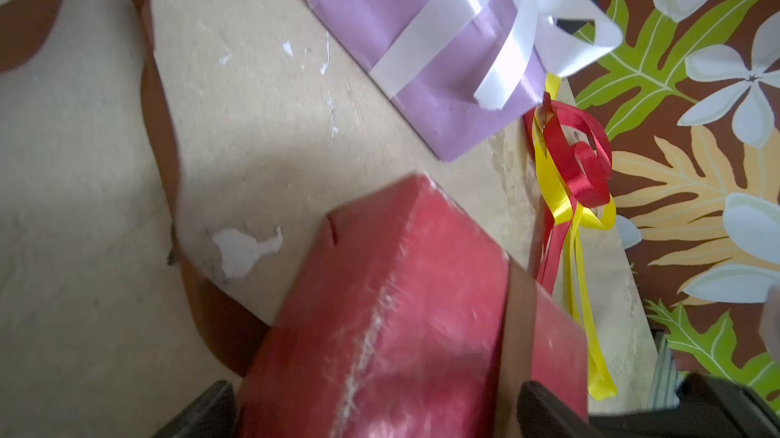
Operator: Is the tied white bow leftward or rightward of the gripper?
Robot: right
Operator: In the image, to point at the lilac box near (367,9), up or down for the end effector?
Robot: up
Operator: Robot, how far are your fingertips from the brown satin ribbon near (217,316)? Report lengths in mm.
Robot: 74 millimetres
